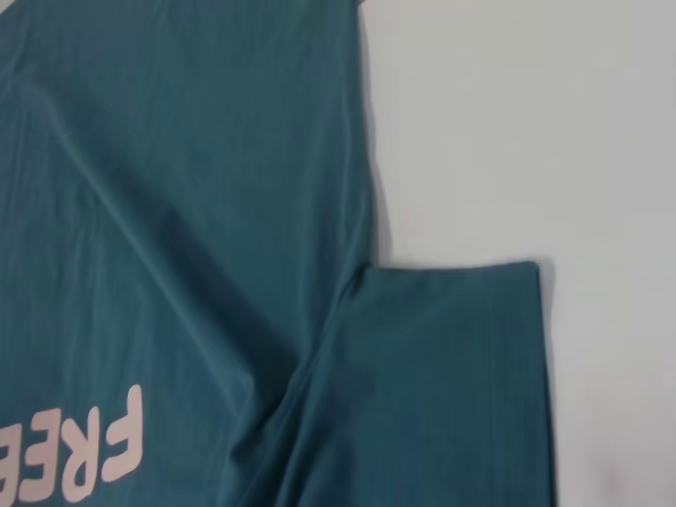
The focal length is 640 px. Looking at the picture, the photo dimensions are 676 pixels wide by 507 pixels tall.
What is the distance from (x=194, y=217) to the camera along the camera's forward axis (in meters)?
0.38

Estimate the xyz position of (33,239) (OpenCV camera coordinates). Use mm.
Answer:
(-231, -13, 480)

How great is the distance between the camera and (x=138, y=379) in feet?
1.18

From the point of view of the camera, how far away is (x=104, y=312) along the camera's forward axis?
399mm

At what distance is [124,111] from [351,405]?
30.2 centimetres

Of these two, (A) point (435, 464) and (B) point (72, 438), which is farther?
(B) point (72, 438)

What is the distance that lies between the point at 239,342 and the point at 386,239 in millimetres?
87

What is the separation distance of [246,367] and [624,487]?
0.16 metres

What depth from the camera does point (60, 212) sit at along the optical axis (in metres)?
0.47

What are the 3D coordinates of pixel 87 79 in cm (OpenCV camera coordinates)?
(-20.3, -14.0, 51.0)

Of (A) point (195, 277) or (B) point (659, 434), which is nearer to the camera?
(B) point (659, 434)

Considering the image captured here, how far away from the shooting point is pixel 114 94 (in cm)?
47.8

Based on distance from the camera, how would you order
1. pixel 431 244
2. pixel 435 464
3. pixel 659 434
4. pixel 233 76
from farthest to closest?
pixel 233 76
pixel 431 244
pixel 435 464
pixel 659 434

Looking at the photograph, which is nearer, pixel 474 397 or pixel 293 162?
pixel 474 397

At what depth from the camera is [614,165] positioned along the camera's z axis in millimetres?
243

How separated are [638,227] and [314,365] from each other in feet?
0.47

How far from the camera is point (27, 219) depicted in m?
0.49

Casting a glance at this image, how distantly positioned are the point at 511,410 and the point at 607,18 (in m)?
0.16

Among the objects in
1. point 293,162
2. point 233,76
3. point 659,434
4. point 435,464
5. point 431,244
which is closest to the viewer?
point 659,434

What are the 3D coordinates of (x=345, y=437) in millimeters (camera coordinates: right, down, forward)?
(1, 75, 266)

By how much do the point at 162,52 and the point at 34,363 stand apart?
0.23m

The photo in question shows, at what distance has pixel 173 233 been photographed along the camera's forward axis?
376 millimetres

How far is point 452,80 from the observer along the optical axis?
0.987 feet
